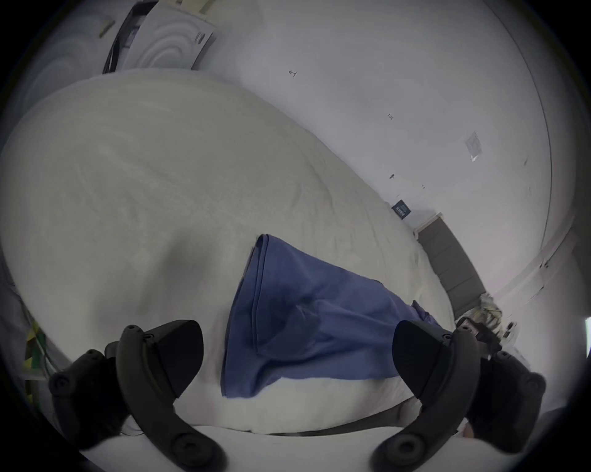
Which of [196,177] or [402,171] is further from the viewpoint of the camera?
[402,171]

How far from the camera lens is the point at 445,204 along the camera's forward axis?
1.172 metres

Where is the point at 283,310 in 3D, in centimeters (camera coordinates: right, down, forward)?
(-1.2, 7.7, 17.1)

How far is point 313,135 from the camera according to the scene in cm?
93.8

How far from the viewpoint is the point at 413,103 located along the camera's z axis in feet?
2.457

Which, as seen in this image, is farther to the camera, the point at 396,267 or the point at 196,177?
the point at 396,267

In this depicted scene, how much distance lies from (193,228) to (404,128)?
1.317 metres

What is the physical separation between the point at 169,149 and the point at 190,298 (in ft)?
0.697

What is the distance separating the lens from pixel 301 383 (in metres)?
0.140

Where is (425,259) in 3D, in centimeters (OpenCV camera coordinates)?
(84.7, 15.3, 93.7)

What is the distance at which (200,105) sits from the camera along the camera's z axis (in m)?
0.313

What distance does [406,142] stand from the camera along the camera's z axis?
0.941 meters

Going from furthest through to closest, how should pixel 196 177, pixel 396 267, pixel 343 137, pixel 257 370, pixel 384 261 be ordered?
pixel 343 137 → pixel 396 267 → pixel 384 261 → pixel 196 177 → pixel 257 370

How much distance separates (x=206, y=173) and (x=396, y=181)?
1.324 m

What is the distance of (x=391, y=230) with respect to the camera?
71.9cm

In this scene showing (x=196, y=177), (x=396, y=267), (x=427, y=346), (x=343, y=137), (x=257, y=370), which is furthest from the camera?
(x=343, y=137)

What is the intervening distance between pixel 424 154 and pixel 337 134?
67.6 centimetres

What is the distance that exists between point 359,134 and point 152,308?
1.250 meters

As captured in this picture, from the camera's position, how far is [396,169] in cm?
108.3

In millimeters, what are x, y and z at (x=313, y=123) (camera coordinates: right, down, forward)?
(111, -720, 965)

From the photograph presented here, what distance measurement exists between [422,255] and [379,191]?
574 millimetres

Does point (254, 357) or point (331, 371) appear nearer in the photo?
point (254, 357)

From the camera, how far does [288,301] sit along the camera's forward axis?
7.04 inches
